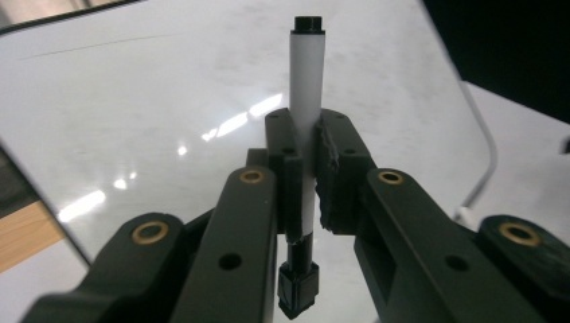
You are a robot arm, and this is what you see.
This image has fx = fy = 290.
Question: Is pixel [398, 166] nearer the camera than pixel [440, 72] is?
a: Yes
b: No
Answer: a: Yes

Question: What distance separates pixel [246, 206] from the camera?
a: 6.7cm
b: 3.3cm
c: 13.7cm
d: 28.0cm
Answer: a: 6.7cm

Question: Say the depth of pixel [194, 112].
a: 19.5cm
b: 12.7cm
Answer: a: 19.5cm

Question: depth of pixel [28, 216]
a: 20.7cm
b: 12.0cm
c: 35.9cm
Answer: c: 35.9cm

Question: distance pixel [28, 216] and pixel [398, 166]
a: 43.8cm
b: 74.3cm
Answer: a: 43.8cm

